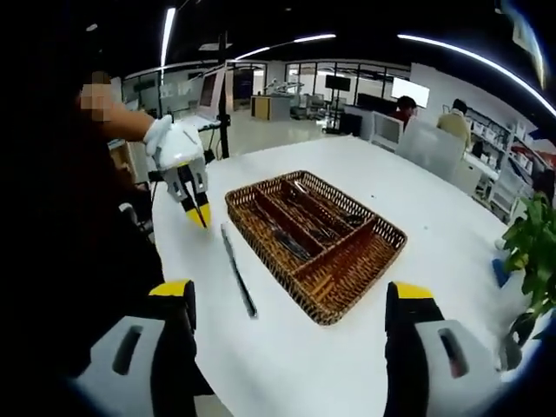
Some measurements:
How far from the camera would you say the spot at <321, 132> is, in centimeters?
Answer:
Looks like 432.9 cm.
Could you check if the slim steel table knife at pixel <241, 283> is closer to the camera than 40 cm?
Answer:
yes
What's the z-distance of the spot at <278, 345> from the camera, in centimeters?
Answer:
About 20.5 cm.
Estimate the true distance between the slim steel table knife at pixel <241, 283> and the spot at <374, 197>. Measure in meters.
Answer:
~0.456 m
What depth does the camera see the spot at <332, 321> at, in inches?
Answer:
Maybe 8.9 in.
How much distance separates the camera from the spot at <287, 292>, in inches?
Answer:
Around 11.1 in.
